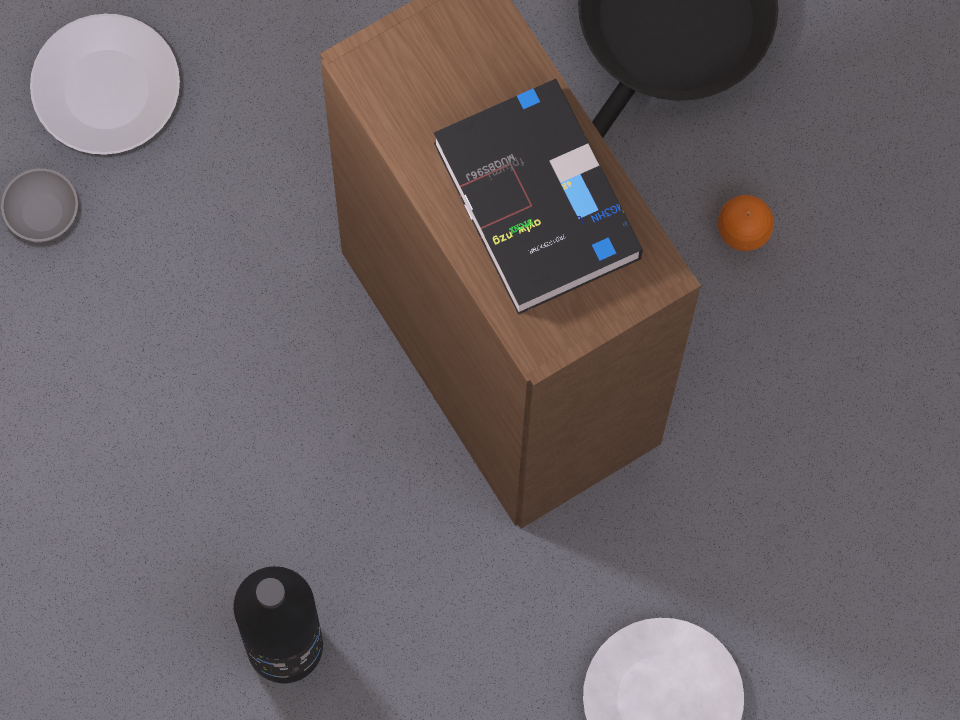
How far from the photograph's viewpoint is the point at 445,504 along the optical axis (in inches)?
150.67

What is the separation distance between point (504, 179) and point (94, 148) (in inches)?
33.49

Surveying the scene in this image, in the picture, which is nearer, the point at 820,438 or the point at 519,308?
the point at 519,308

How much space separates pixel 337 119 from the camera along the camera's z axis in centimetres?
339.0

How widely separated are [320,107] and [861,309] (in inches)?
27.13

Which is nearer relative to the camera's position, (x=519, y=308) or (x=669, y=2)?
(x=519, y=308)

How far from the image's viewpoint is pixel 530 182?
3.220 meters

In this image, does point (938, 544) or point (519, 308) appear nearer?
point (519, 308)

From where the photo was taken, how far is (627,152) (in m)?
3.943

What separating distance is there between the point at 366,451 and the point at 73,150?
51.1cm

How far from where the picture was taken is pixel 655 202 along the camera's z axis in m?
3.927

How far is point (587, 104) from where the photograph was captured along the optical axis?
3.959 meters

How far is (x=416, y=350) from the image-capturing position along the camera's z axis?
3.779 meters

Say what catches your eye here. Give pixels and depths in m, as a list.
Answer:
- plate (104, 84): 3.957 m
- bowl (39, 205): 3.916 m

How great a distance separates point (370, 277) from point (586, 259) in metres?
0.642

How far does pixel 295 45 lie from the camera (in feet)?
13.045

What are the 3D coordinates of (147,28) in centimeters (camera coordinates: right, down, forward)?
(-39.9, -39.8, 395.5)

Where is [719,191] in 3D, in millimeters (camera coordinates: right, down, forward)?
(286, -201, 3931)
